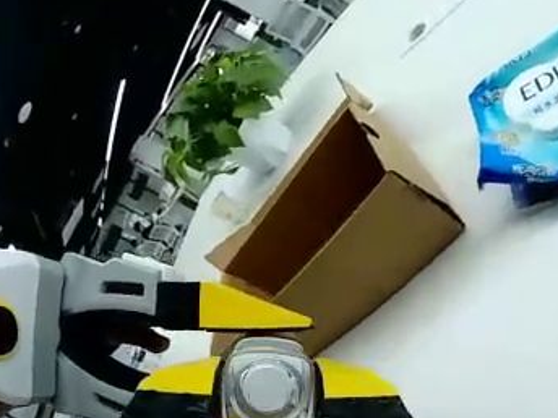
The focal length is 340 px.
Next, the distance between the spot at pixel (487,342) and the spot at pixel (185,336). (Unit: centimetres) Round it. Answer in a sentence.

The vector from the spot at pixel (487,342) to the spot at pixel (185,336) has a length of 83 cm.

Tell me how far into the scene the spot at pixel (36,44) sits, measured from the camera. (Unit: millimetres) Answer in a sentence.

From the viewpoint of this photo, the spot at pixel (36,44) is 2280 mm away.

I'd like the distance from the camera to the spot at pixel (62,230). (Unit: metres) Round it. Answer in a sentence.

The range from the camera to the spot at pixel (62,230) is 4.33 m.

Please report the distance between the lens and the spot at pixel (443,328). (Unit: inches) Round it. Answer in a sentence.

The camera sees the spot at pixel (443,328) at a depth of 9 in.

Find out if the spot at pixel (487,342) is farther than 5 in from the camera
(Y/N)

Y

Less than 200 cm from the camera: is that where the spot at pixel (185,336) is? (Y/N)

Y

